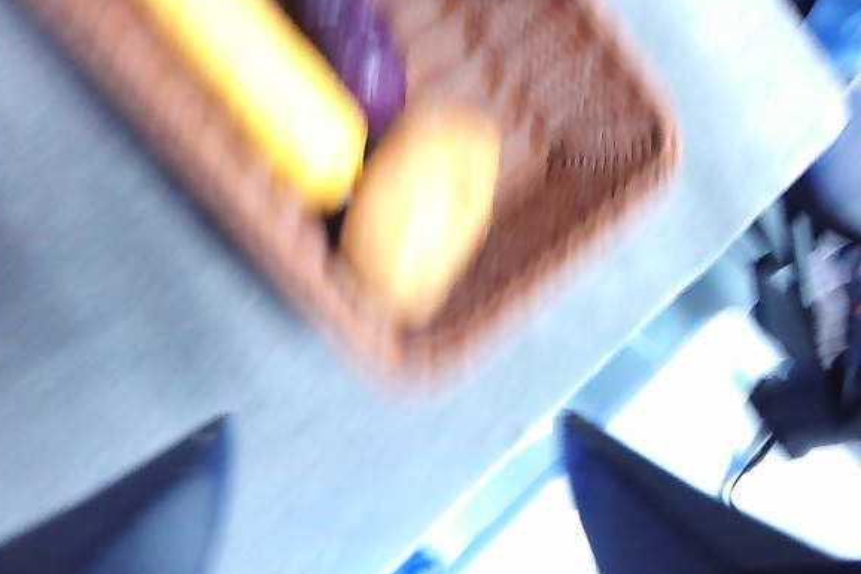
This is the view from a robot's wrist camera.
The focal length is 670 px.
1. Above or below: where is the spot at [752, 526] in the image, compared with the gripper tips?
below
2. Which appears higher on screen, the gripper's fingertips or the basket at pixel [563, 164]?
the basket at pixel [563, 164]
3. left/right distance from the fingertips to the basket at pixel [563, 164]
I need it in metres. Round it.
right by 0.10
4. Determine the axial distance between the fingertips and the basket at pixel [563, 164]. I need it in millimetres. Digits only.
280
